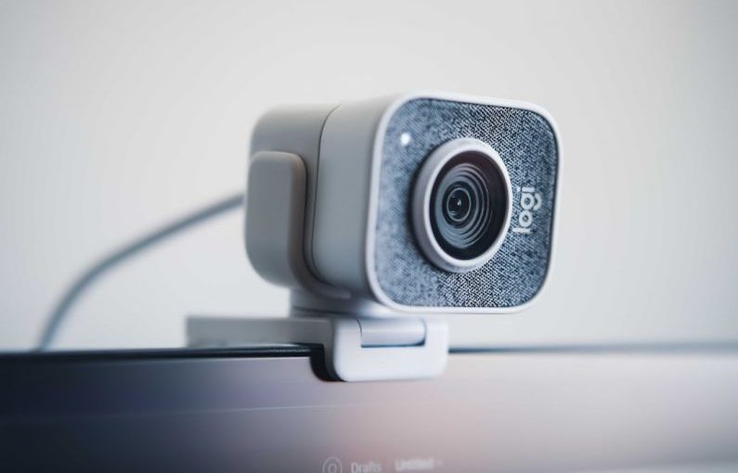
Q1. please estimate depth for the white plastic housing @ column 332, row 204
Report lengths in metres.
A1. 0.328 m

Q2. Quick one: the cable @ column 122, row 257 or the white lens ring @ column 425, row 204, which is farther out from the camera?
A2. The cable

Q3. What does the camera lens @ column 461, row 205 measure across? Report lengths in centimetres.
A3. 3.0 cm

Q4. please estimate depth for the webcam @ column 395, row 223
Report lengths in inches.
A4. 12.5 in

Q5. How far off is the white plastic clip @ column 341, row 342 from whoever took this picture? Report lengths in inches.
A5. 13.3 in

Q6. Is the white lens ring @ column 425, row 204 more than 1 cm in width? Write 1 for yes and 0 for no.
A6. 1

